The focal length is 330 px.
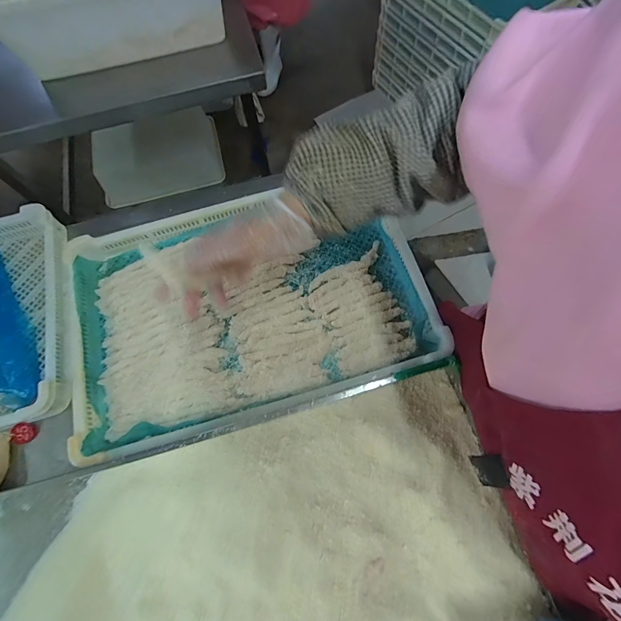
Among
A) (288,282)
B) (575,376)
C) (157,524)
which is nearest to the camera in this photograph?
(575,376)

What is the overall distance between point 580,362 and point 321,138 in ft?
0.964

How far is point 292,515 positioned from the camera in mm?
414

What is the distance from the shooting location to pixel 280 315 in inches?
22.29

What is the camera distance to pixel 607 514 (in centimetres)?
19.4

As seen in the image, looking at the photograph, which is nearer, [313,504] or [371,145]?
[371,145]

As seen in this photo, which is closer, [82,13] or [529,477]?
[529,477]

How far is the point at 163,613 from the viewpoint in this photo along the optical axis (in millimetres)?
408

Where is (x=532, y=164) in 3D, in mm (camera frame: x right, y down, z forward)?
(154, -101, 227)

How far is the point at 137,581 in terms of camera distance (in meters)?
0.436

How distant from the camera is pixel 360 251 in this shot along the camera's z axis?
619 mm

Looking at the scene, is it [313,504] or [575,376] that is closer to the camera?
[575,376]

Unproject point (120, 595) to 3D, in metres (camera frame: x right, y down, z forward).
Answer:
(-0.252, 0.378, 0.435)

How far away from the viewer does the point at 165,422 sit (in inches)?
20.26

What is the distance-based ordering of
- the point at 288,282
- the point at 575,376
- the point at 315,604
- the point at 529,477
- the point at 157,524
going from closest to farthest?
1. the point at 575,376
2. the point at 529,477
3. the point at 315,604
4. the point at 157,524
5. the point at 288,282

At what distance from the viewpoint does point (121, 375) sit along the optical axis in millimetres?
549

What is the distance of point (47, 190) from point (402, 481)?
191.0 cm

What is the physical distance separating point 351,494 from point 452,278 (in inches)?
43.66

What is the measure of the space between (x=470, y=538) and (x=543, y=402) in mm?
294

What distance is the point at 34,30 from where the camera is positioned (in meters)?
0.657

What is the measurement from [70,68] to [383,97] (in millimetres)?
1508

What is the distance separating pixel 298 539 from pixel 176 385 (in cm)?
29.0

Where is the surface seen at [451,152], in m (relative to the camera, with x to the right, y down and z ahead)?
(0.133, -0.148, 0.309)
